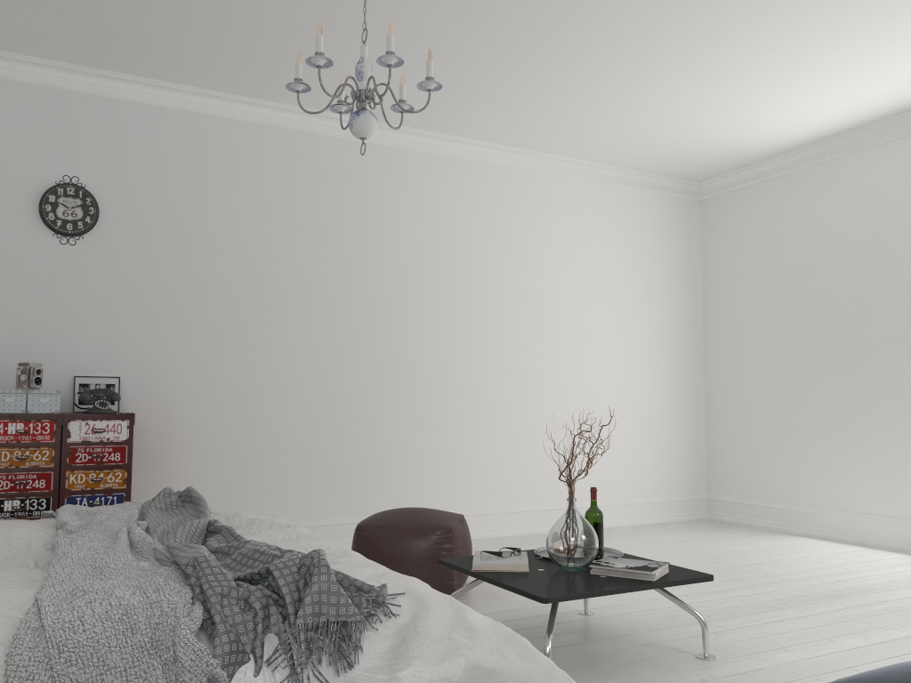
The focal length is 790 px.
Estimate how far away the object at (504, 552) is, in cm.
332.6
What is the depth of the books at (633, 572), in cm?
313.5
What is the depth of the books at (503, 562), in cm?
332.4
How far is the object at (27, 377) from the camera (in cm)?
446.8
